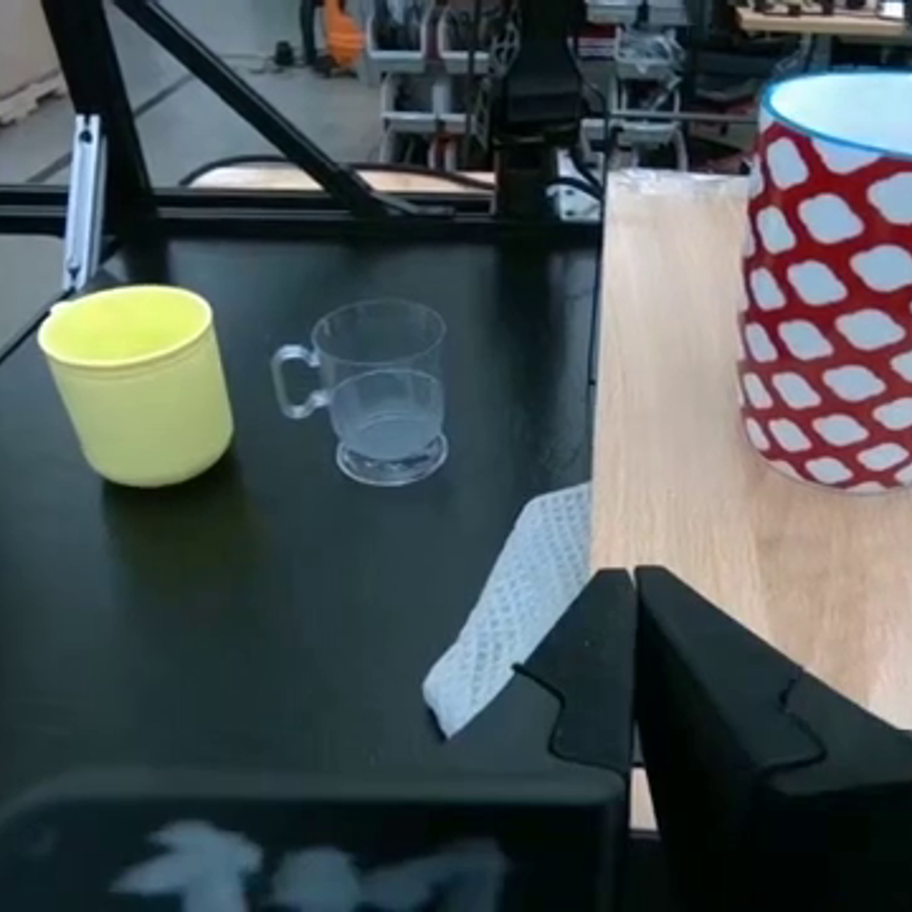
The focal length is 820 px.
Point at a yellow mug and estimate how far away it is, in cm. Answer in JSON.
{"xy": [140, 381], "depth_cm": 41.9}
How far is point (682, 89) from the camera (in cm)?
246.0
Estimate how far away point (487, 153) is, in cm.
72.6
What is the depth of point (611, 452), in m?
0.27
